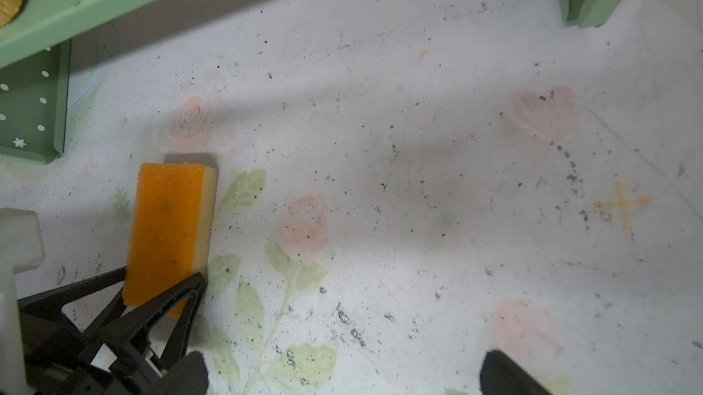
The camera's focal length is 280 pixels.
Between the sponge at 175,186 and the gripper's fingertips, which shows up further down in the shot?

the gripper's fingertips

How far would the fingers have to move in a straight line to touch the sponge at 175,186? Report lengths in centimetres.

20.9

